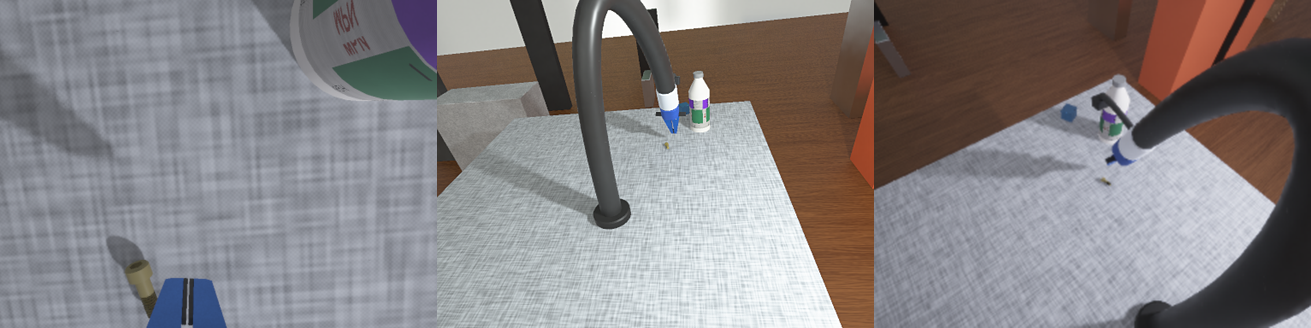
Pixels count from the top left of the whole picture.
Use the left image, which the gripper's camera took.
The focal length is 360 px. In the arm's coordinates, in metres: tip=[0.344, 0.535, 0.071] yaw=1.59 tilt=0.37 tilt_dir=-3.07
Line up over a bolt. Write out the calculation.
Bolt: at (143, 283)
Where the gripper would land: (191, 243)
Gap right in the image ≈ -0.022 m
Gap up in the image ≈ -0.018 m
Image right, in the arm's axes = (cos(yaw), sin(yaw)) = (cos(1.59), sin(1.59)) = (-0.019, 1.000)
Image up, in the arm's axes = (-sin(yaw), cos(yaw)) = (-1.000, -0.019)
Move = gap right × image right + gap up × image up = -0.022 × (-0.019, 1.000) + (-0.018) × (-1.000, -0.019) = (0.018, -0.022) m
New position = tip + move = (0.344, 0.535) + (0.018, -0.022) = (0.362, 0.513) m
Length of the move = √(0.018² + (-0.022)²) = 0.028 m
Lined up to begin with (within 0.02 m)? 0.028 ≥ 0.02, so no
